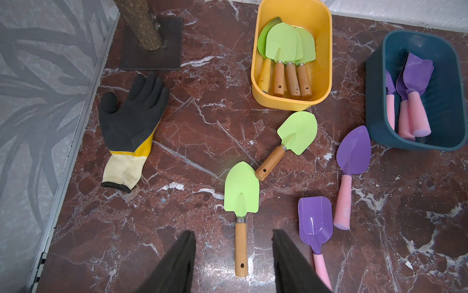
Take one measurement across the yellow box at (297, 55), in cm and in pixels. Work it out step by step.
Physical size ≈ 17.2 cm
Endpoints: (252, 55), (331, 55)
Size in the image = 331 - 252 = 79 px
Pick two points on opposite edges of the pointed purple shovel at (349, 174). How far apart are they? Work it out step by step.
Physical size ≈ 21.1 cm
Endpoints: (339, 228), (359, 126)
Size in the image = √((359 - 339)² + (228 - 126)²) = 104 px
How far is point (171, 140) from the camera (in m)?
0.364
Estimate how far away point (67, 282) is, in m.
0.304
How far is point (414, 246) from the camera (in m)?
0.336
